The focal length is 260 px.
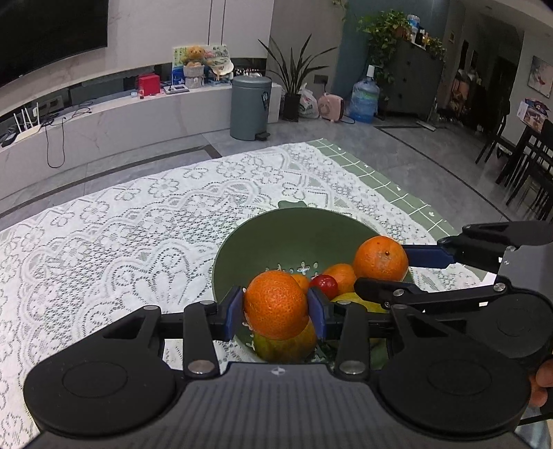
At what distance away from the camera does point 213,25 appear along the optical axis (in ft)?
4.403

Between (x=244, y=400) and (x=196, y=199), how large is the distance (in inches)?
16.15

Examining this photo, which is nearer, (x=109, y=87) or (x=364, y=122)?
(x=109, y=87)

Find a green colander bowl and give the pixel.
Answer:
[262, 242]

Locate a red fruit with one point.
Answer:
(325, 283)

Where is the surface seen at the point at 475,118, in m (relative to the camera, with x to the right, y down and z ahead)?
(3.728, -2.123, 3.442)

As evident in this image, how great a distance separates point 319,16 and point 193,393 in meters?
2.499

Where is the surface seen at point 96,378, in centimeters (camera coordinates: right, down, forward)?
(-4.6, 3.8, 4.6)

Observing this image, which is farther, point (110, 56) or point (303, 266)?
point (110, 56)

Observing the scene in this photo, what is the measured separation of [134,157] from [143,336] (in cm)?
158.8

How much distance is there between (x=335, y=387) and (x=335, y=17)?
8.558 ft

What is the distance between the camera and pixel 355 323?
8.6 centimetres

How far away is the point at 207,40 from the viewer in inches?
55.42

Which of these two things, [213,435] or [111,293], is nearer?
[213,435]

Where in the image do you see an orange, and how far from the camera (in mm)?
(274, 303), 138 mm

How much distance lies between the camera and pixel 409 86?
7.711 feet

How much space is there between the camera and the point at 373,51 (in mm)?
2024

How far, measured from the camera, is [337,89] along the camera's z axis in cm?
226.6

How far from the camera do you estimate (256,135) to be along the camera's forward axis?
5.271 ft

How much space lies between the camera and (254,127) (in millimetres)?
1562

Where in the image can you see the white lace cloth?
[121,234]

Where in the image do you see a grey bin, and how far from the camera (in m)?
(250, 107), 1.462 m
